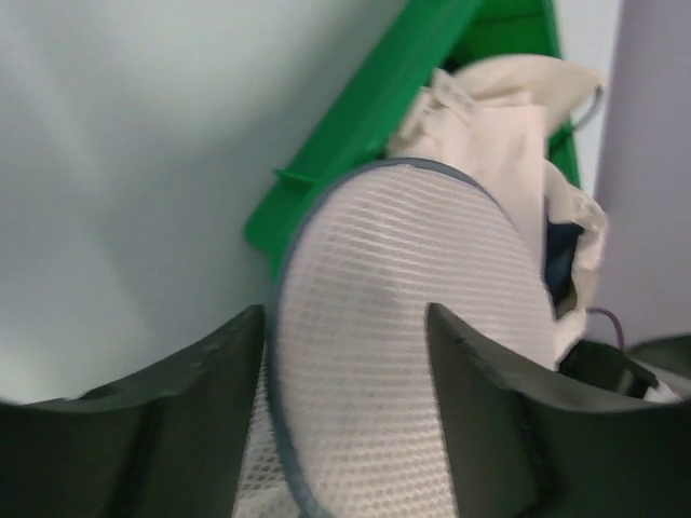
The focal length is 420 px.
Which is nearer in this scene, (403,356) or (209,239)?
(403,356)

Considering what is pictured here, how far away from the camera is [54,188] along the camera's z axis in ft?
0.516

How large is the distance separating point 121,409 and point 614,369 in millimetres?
520

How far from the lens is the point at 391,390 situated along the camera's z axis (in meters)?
0.157

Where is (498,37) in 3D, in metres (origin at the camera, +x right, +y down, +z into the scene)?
(0.109, -0.155, 0.294)

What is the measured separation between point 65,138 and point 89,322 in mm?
76

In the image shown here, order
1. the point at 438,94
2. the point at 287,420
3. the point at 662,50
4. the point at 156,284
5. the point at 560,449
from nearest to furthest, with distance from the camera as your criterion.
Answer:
the point at 560,449, the point at 287,420, the point at 156,284, the point at 438,94, the point at 662,50

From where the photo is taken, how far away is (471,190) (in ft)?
0.645

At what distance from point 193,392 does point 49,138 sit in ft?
0.408

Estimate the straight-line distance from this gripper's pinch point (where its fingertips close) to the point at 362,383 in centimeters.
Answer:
2.9

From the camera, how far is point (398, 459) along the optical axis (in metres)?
0.154

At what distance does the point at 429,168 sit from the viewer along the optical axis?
0.602 ft

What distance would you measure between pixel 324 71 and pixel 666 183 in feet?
1.946

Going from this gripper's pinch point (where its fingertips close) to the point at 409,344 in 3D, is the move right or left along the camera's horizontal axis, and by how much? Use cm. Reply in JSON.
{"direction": "right", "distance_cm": 2.7}

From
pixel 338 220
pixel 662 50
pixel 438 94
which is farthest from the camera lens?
pixel 662 50

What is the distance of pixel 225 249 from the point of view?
21.9cm

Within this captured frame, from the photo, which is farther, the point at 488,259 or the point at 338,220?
the point at 488,259

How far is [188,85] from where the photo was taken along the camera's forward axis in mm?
180

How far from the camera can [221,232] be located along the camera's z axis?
8.43 inches

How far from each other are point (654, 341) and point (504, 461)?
0.752ft

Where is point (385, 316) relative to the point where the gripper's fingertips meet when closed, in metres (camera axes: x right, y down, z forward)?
(0.018, 0.005, 0.010)

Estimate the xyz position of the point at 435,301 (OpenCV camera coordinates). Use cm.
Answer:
(3.8, 1.8, 17.4)

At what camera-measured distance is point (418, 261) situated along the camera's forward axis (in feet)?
0.562

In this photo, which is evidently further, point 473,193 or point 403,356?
point 473,193

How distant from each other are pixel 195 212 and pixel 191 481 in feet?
0.463

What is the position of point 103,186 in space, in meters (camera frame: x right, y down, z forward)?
(-0.097, -0.029, 0.169)

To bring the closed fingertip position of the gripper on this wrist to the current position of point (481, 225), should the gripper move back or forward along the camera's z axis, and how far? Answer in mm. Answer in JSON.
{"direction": "forward", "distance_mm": 48}
